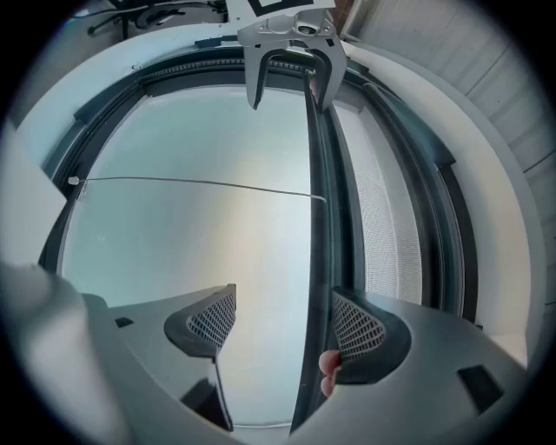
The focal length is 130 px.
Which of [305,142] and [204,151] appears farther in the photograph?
[305,142]

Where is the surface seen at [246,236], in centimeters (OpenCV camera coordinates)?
(-4.4, 1.8, 16.8)

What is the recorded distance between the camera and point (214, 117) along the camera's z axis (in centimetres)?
22.4

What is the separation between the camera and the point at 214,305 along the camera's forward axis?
0.231 feet

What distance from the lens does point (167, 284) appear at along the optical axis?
131mm

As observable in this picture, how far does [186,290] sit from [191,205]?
4.57 inches

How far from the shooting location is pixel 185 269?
5.59 inches

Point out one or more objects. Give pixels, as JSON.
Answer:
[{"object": "bar", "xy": [313, 252]}]

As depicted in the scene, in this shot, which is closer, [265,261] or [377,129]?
[265,261]

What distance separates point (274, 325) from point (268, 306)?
26 mm

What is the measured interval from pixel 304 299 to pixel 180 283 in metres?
0.16

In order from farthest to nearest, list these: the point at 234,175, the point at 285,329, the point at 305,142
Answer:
the point at 305,142, the point at 234,175, the point at 285,329

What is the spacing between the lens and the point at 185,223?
159 millimetres

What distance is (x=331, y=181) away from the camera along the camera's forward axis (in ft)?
0.39

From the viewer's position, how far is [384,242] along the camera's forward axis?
20.1 centimetres

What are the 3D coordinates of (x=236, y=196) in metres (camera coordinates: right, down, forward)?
(-0.063, -0.037, 0.181)

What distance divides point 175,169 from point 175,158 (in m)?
0.03

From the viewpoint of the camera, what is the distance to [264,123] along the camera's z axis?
0.773ft
